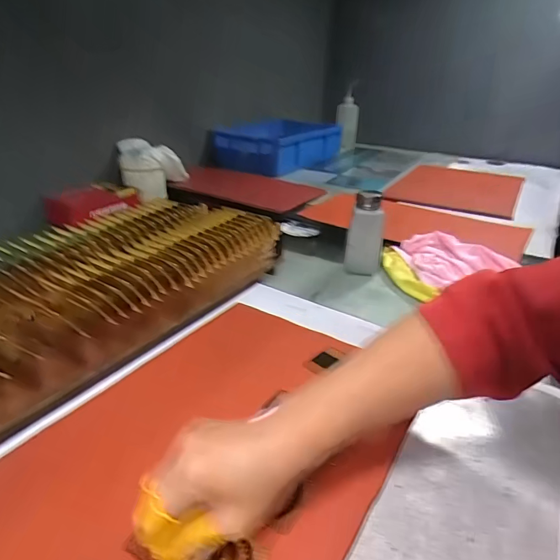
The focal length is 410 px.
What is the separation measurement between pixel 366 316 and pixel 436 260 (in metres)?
0.18

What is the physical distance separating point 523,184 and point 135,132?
1158mm

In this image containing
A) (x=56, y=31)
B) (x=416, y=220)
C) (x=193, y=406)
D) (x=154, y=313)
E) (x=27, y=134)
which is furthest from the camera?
(x=56, y=31)

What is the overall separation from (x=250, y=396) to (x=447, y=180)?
40.65 inches

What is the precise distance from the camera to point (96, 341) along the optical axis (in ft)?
1.32

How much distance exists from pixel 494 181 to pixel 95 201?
1.05 meters

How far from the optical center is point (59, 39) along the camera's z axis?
4.067ft

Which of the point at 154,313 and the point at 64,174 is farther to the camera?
the point at 64,174

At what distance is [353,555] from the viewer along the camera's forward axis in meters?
0.27

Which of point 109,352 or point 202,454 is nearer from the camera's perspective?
point 202,454

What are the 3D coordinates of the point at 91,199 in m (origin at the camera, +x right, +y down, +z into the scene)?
(-0.390, -0.168, 0.843)

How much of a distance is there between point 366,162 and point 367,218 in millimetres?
746

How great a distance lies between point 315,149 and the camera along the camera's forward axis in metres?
1.26

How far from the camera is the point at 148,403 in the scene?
15.51 inches

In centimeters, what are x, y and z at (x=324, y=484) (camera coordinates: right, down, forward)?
(3.4, 15.6, 31.0)

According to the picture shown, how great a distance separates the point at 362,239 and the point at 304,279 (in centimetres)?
11.1

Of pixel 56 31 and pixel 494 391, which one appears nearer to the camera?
pixel 494 391

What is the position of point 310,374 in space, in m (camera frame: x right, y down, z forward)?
(0.032, 0.098, 0.421)

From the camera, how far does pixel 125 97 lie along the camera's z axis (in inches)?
48.17

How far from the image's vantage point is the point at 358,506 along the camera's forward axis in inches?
11.90

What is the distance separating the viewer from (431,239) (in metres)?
0.68

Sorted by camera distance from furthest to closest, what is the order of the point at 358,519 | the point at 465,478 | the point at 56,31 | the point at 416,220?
the point at 56,31, the point at 416,220, the point at 465,478, the point at 358,519

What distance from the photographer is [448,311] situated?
0.31m
